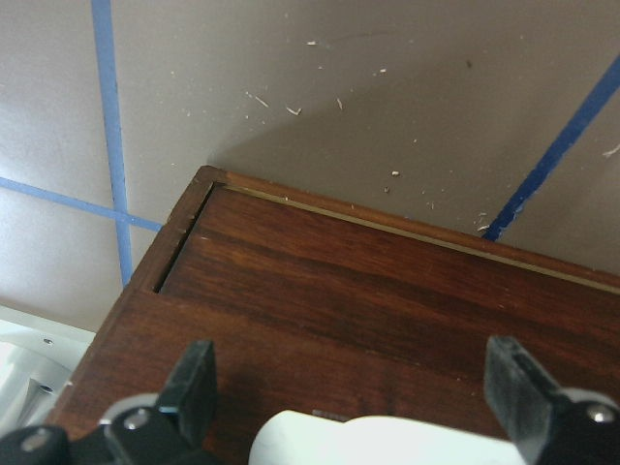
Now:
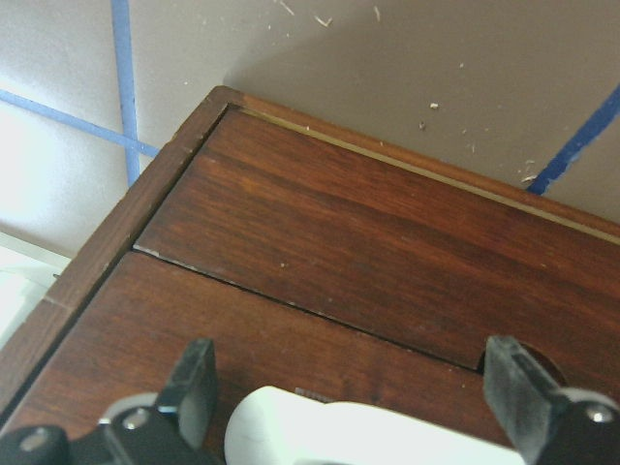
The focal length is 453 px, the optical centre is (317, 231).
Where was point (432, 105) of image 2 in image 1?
[393, 172]
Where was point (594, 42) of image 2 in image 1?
[522, 119]
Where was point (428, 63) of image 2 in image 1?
[387, 140]
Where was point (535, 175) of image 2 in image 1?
[488, 225]
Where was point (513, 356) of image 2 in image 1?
on the gripper
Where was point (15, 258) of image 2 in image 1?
[4, 326]
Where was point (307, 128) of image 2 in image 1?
[286, 198]
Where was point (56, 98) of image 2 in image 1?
[49, 181]
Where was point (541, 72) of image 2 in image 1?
[482, 143]
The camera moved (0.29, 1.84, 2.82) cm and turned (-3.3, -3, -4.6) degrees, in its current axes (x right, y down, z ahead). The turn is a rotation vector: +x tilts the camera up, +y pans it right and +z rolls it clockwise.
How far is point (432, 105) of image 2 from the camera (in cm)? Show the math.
Same point in image 1: (393, 172)
Lens distortion: small
Without the rotation = (393, 172) rotated by (3.3, 3, 4.6) degrees = (424, 152)
Shift in y = 152 - 105 = 47 px
Pixels from centre = 152 - 231 = -79 px
Depth = (focal length × move down - pixels from centre × move ahead) / shift = (453 × 1.84 - (-79) × 2.82) / 47 = (833.52 - (-222.78)) / 47 = 1056.3 / 47 = 22.5 cm
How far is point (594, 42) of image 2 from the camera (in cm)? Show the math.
Same point in image 1: (522, 119)
Lens distortion: small
Without the rotation = (522, 119) rotated by (3.3, 3, 4.6) degrees = (565, 106)
Shift in y = 106 - 42 = 64 px
Pixels from centre = 106 - 231 = -125 px
Depth = (focal length × move down - pixels from centre × move ahead) / shift = (453 × 1.84 - (-125) × 2.82) / 64 = (833.52 - (-352.5)) / 64 = 1186.02 / 64 = 18.5 cm
